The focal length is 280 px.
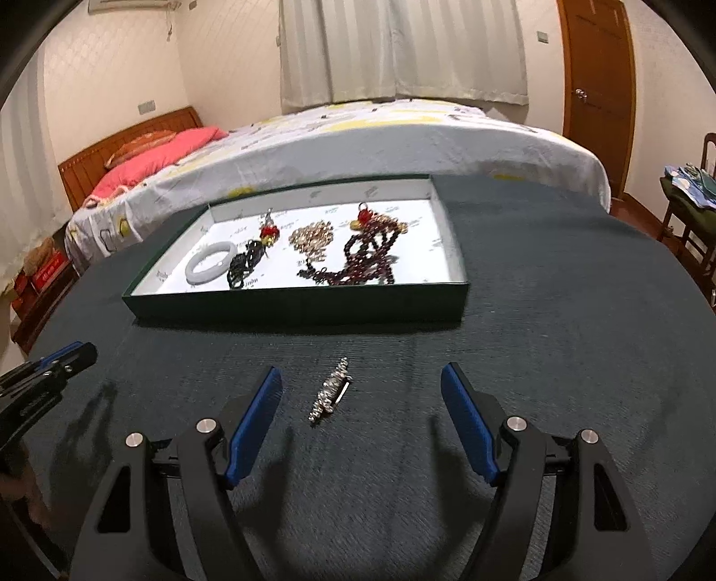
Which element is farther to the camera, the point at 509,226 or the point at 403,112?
the point at 403,112

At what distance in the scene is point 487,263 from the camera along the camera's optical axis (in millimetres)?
223

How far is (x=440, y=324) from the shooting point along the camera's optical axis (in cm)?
18.1

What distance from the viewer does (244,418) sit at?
0.077 meters

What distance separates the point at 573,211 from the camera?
0.929ft

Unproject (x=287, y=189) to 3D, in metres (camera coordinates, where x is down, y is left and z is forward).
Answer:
(-0.148, 0.100, 0.336)

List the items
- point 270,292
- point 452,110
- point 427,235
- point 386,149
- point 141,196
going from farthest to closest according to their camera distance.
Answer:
1. point 452,110
2. point 141,196
3. point 386,149
4. point 427,235
5. point 270,292

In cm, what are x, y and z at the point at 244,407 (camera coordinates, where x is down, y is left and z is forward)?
(3.6, 4.0, 8.2)

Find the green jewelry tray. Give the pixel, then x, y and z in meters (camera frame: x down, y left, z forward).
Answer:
[296, 306], at (0.004, 0.045, 0.183)

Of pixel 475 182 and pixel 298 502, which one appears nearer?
pixel 298 502

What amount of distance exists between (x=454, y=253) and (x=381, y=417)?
5.14 inches

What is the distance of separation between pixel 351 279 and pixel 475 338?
106mm

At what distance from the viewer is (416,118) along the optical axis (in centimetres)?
52.0

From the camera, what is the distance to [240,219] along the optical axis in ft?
1.195

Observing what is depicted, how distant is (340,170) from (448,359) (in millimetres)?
457

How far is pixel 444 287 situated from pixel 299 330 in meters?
0.105

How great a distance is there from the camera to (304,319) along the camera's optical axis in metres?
0.192

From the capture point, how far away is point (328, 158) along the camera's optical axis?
0.492m
